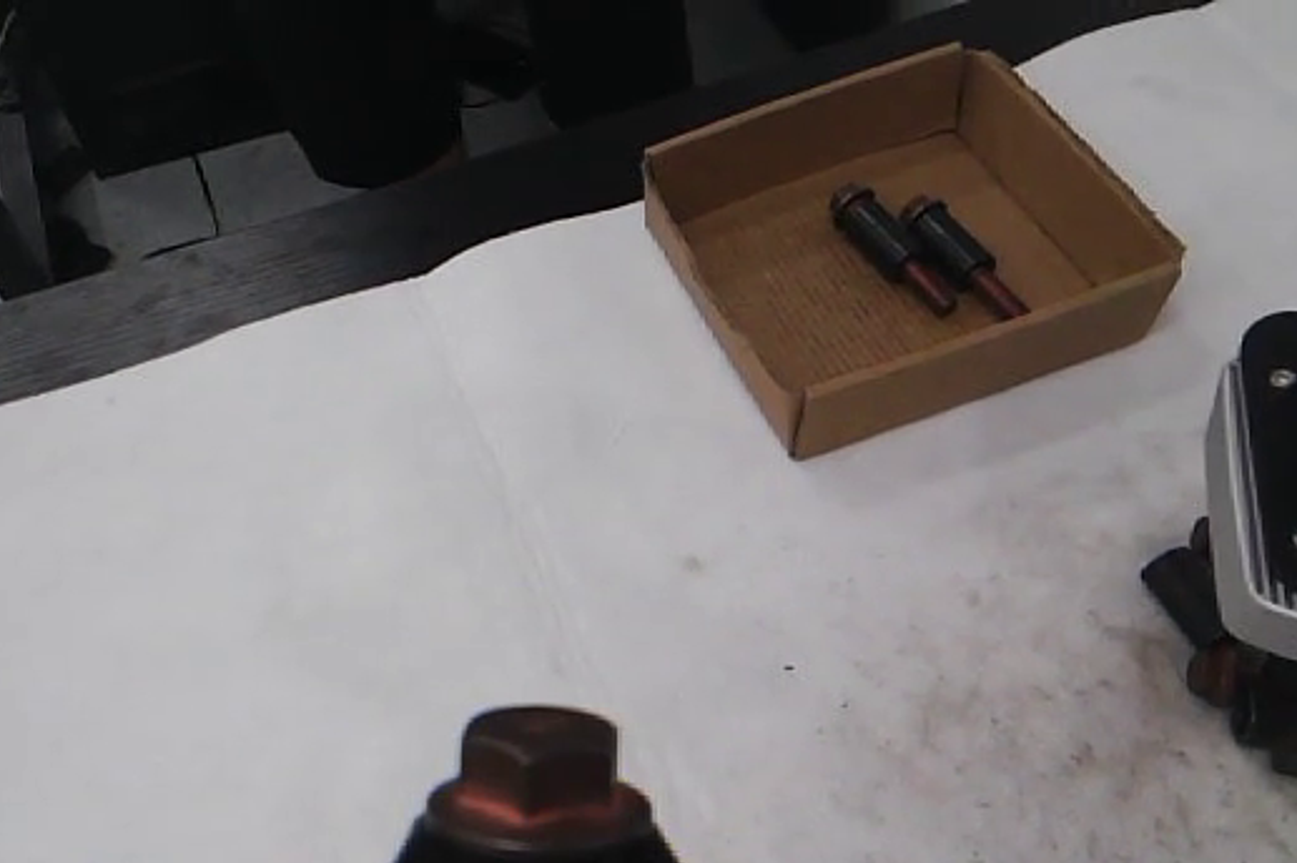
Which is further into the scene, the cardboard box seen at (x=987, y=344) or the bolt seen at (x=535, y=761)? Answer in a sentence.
Between the cardboard box seen at (x=987, y=344) and the bolt seen at (x=535, y=761), the greater distance from the camera belongs to the cardboard box.
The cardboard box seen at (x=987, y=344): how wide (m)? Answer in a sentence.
In reality, the cardboard box seen at (x=987, y=344) is 0.168 meters wide.
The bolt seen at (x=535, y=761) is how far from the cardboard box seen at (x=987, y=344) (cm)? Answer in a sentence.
The distance of the cardboard box seen at (x=987, y=344) from the bolt seen at (x=535, y=761) is about 39.3 centimeters.
